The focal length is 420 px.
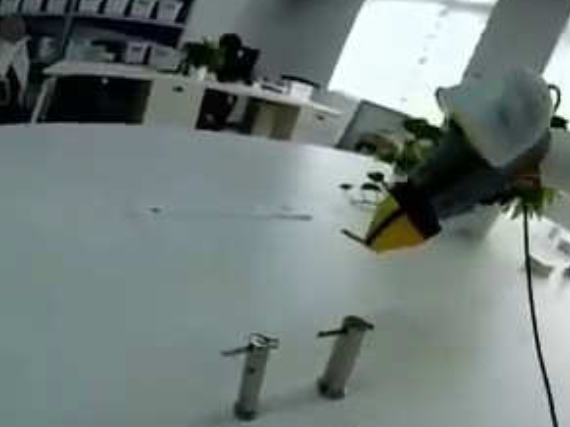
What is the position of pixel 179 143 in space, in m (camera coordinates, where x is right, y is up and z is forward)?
(-0.251, 0.169, 0.946)

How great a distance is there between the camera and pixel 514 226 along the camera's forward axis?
1.213 m

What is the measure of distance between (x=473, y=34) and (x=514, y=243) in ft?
8.768

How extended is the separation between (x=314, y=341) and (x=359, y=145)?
1837mm

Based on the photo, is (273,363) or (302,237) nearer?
(273,363)

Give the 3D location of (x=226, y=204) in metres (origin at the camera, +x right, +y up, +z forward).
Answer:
(-0.091, 0.016, 0.639)

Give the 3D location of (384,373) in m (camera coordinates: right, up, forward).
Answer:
(0.087, -0.141, 0.339)

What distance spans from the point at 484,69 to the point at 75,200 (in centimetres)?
293.4

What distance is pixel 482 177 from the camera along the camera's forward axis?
0.310m

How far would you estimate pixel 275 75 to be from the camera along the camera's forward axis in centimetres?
538.7

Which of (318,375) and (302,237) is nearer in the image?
(318,375)

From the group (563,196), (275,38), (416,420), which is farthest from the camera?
(275,38)

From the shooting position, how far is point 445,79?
3135 millimetres

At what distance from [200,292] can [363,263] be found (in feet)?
0.834

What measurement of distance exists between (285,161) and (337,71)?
3644 millimetres

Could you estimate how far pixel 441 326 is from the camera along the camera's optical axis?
446 mm

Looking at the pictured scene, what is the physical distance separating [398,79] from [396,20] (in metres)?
0.703

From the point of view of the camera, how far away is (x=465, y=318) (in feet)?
1.576

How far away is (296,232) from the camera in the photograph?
1.986 ft

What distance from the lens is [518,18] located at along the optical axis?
8.178 feet

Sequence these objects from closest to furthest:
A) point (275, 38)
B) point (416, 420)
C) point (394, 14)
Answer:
1. point (416, 420)
2. point (394, 14)
3. point (275, 38)

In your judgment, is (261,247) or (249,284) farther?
(261,247)

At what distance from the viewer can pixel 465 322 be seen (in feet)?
1.545
